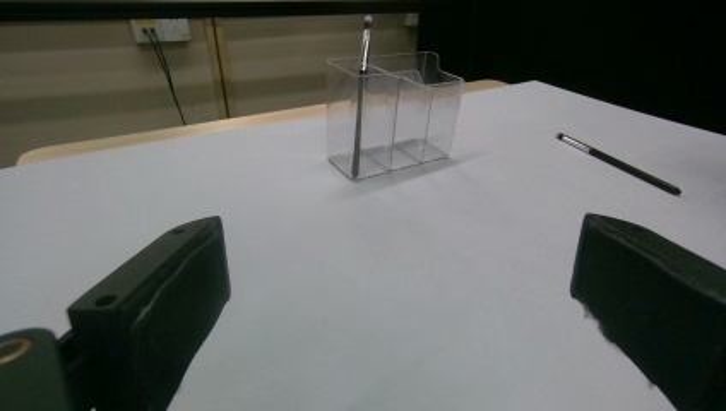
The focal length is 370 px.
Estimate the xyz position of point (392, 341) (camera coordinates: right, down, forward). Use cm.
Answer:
(1.7, 7.7, 21.1)

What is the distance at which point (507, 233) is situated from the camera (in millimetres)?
301

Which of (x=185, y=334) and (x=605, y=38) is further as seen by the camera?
(x=605, y=38)

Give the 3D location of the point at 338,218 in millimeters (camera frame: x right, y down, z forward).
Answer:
(-21, 10, 308)

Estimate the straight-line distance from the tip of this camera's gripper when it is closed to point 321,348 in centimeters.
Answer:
12.1

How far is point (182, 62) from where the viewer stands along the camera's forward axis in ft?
4.32

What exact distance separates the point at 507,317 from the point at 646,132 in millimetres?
443

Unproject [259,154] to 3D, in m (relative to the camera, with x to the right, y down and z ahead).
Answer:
(-0.111, -0.054, 0.397)

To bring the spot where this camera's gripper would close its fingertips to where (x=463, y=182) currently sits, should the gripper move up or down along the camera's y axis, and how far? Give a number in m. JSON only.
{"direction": "up", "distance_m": 0.031}

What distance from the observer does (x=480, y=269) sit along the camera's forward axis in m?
0.26

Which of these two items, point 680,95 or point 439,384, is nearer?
point 439,384

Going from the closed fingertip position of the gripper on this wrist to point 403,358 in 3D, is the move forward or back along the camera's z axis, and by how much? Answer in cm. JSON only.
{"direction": "forward", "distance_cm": 8.9}

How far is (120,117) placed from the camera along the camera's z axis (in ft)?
4.20

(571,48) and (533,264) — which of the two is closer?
(533,264)

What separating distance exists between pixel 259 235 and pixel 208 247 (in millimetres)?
209

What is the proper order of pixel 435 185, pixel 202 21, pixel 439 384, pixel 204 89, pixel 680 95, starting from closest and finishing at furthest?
pixel 439 384
pixel 435 185
pixel 680 95
pixel 202 21
pixel 204 89

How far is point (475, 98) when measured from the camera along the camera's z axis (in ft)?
1.97

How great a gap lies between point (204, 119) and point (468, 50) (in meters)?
1.10

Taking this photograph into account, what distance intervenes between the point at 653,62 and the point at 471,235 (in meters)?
1.02

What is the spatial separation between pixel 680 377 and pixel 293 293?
0.659ft

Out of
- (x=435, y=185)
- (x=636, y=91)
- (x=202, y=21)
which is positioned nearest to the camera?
(x=435, y=185)

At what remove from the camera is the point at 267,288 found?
240 mm

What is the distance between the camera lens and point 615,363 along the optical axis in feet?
0.67

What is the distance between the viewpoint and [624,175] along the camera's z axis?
39.8 cm

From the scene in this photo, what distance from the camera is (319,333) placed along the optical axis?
21.3 centimetres

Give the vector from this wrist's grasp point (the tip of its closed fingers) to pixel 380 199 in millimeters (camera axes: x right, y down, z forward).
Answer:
(6, -13, 221)

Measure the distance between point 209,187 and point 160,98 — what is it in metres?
1.21
